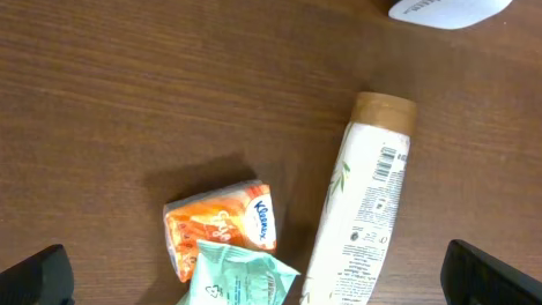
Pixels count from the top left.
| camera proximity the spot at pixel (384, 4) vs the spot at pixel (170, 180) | The spot at pixel (170, 180) |
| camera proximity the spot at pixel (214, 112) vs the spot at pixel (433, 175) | The spot at pixel (214, 112) |
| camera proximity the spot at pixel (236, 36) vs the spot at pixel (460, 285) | The spot at pixel (460, 285) |
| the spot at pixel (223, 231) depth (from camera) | 26 cm |
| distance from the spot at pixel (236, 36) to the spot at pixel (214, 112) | 6 cm |
